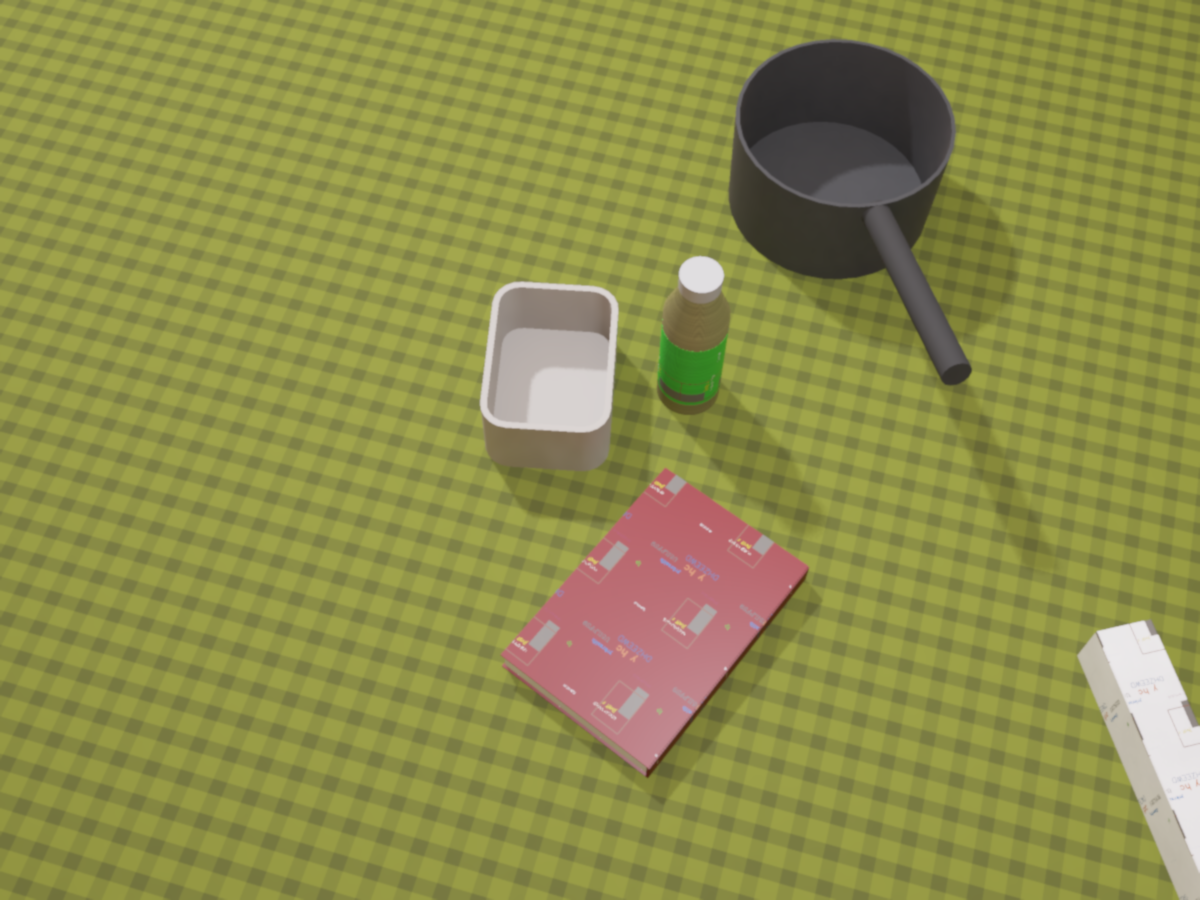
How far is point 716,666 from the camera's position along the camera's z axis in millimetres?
1009

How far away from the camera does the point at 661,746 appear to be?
981 millimetres

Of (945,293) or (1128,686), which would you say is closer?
(1128,686)

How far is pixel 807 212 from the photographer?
1127 millimetres

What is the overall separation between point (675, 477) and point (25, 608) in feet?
1.539

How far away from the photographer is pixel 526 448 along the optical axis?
108.1 centimetres

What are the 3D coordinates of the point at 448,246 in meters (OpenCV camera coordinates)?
(-0.123, -0.165, 1.206)

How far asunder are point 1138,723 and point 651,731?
317 mm

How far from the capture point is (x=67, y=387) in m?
1.136

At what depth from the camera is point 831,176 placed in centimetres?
124.0

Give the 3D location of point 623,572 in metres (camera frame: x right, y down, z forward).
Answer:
(0.016, 0.086, 1.042)

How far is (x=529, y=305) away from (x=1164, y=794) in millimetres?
561

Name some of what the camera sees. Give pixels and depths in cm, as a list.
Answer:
- pot (847,154): 125.2 cm
- bin (550,376): 114.2 cm

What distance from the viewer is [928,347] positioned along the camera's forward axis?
102.9cm

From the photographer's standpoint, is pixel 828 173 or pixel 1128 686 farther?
pixel 828 173

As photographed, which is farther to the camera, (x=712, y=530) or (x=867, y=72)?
(x=867, y=72)

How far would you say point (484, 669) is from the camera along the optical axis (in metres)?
1.029

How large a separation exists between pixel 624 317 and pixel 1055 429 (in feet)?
1.118
